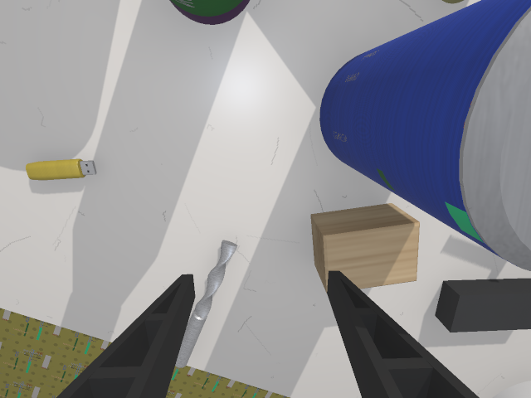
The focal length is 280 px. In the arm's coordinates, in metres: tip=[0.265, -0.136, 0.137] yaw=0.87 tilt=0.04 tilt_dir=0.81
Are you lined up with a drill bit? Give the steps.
Drill bit: pixel (204, 304)
Going straight down, the gripper lands at: (256, 228)
Offset right in the picture ≈ -0.037 m
Offset up in the picture ≈ -0.052 m
Picture right, in the arm's axes = (cos(yaw), sin(yaw)) = (cos(0.87), sin(0.87)) = (0.645, 0.764)
Picture up, in the arm's axes = (-sin(yaw), cos(yaw)) = (-0.764, 0.645)
Move = offset right × picture right + offset up × picture up = -0.037 × (0.645, 0.764) + (-0.052) × (-0.764, 0.645) = (0.016, -0.062) m
Target = tip + move = (0.265, -0.136) + (0.016, -0.062) = (0.281, -0.198) m
Distance to move = √(0.016² + (-0.062)²) = 0.064 m
Lined up (within 0.02 m)? 0.064 ≥ 0.02, so no
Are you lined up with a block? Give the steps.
Block: pixel (367, 245)
Going straight down, the gripper lands at: (256, 228)
Offset right in the picture ≈ 0.058 m
Offset up in the picture ≈ 0.004 m
Picture right, in the arm's axes = (cos(yaw), sin(yaw)) = (cos(0.87), sin(0.87)) = (0.645, 0.764)
Picture up, in the arm's axes = (-sin(yaw), cos(yaw)) = (-0.764, 0.645)
Move = offset right × picture right + offset up × picture up = 0.058 × (0.645, 0.764) + 0.004 × (-0.764, 0.645) = (0.034, 0.047) m
Target = tip + move = (0.265, -0.136) + (0.034, 0.047) = (0.299, -0.089) m
Distance to move = √(0.034² + 0.047²) = 0.058 m
Lined up (within 0.02 m)? 0.058 ≥ 0.02, so no
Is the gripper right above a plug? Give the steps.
Plug: pixel (60, 169)
Going straight down, the gripper lands at: (256, 228)
Offset right in the picture ≈ -0.110 m
Offset up in the picture ≈ 0.043 m
Picture right, in the arm's axes = (cos(yaw), sin(yaw)) = (cos(0.87), sin(0.87)) = (0.645, 0.764)
Picture up, in the arm's axes = (-sin(yaw), cos(yaw)) = (-0.764, 0.645)
Move = offset right × picture right + offset up × picture up = -0.110 × (0.645, 0.764) + 0.043 × (-0.764, 0.645) = (-0.104, -0.056) m
Target = tip + move = (0.265, -0.136) + (-0.104, -0.056) = (0.161, -0.192) m
Distance to move = √((-0.104)² + (-0.056)²) = 0.118 m
Lined up (within 0.02 m)? 0.118 ≥ 0.02, so no
